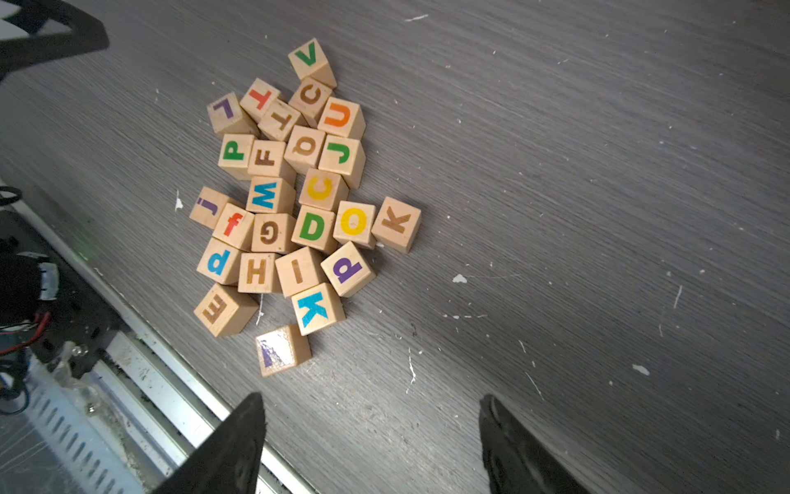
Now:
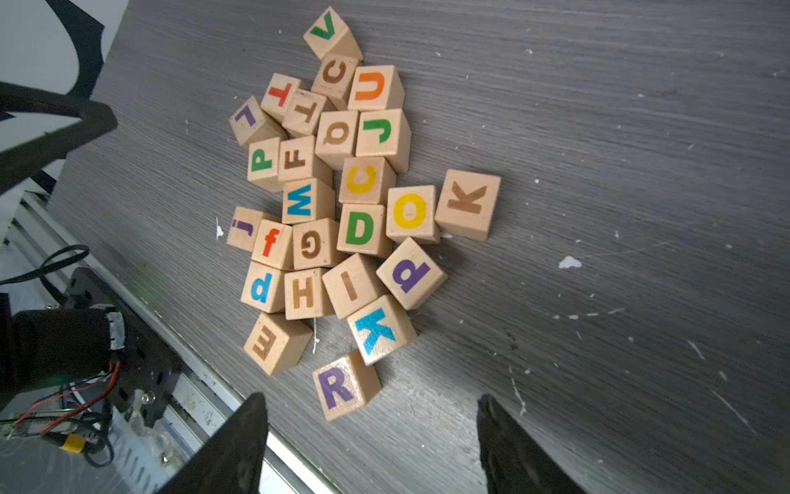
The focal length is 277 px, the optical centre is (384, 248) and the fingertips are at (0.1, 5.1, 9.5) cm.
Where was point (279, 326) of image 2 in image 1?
[230, 296]
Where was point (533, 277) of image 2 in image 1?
[434, 285]
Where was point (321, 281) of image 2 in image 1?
[274, 264]
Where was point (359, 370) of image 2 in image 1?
[295, 339]
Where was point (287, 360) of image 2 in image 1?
[233, 326]
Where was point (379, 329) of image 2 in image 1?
[316, 308]
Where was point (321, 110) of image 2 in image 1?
[295, 123]
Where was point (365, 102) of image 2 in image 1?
[332, 127]
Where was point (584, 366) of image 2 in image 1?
[457, 351]
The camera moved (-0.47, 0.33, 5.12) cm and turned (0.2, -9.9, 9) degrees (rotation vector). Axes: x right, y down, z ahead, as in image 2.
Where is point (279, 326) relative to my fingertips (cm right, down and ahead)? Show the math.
In image 1: (230, 296)
Lens distortion: small
With the camera's turn undone = (230, 296) rotated by (-0.2, 9.9, -9) degrees = (296, 312)
Parallax in x = 296 - 279 = 17 px
Pixels from centre = 296 - 384 = -88 px
Depth = (focal length * move right - pixels from centre * move ahead) / parallax = (277 * (-0.47) - (-88) * 5.12) / 17 = (-130.19 - (-450.56)) / 17 = 320.37 / 17 = 18.8 cm
Right of the camera ≈ -7.2 cm
Down from the camera ≈ 4.9 cm
Offset = (right, down, depth) - fingertips = (-7.2, 4.9, 18.8) - (0.1, 5.1, 9.5) = (-7.3, -0.2, 9.3) cm
Would the fingertips close on that exact spot? no
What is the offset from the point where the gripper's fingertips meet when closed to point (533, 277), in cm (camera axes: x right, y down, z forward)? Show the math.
In image 1: (434, 285)
Lens distortion: small
With the camera's turn undone = (434, 285) rotated by (-0.2, 9.9, -9) degrees = (491, 275)
Parallax in x = 491 - 533 = -42 px
Pixels from centre = 491 - 384 = 107 px
Depth = (focal length * move right - pixels from centre * move ahead) / parallax = (277 * (-0.47) - 107 * 5.12) / (-42) = (-130.19 - 547.84) / (-42) = -678.03 / (-42) = 16.1 cm
Right of the camera = (x - centre x) * depth / focal length = (533 - 384) * 16.1 / 277 = 8.7 cm
Down from the camera = (y - centre y) * depth / focal length = (277 - 248) * 16.1 / 277 = 1.7 cm
Offset = (right, down, depth) - fingertips = (8.7, 1.7, 16.1) - (0.1, 5.1, 9.5) = (8.6, -3.4, 6.6) cm
Would the fingertips close on that exact spot? no
